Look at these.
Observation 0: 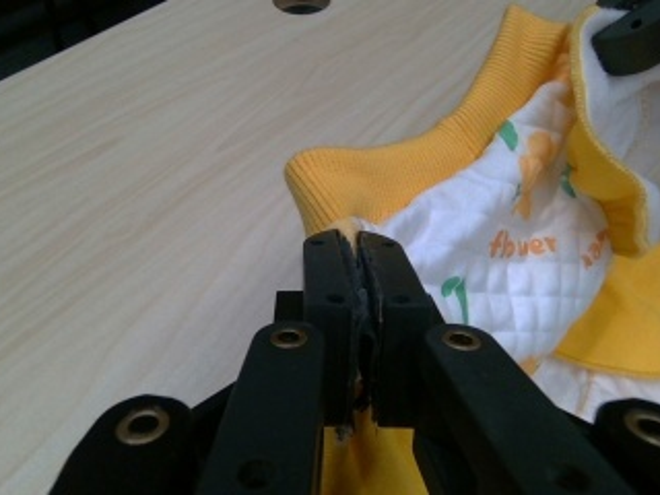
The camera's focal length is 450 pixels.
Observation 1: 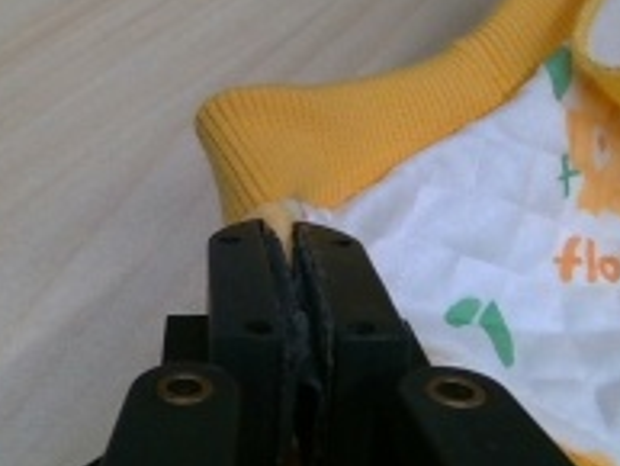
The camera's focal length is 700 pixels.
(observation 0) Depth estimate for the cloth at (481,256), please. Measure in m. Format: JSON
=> {"estimate_m": 0.12}
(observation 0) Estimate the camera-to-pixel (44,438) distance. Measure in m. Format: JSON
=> {"estimate_m": 0.18}
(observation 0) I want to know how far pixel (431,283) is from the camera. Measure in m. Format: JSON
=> {"estimate_m": 0.11}
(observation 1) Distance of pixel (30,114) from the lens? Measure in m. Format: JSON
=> {"estimate_m": 0.17}
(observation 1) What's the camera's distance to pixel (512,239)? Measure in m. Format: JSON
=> {"estimate_m": 0.12}
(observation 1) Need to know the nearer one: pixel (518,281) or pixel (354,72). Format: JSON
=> {"estimate": "pixel (518,281)"}
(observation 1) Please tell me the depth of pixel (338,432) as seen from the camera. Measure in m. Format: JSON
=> {"estimate_m": 0.08}
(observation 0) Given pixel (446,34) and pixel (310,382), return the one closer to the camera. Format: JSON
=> {"estimate": "pixel (310,382)"}
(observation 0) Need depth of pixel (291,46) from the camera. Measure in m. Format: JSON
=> {"estimate_m": 0.35}
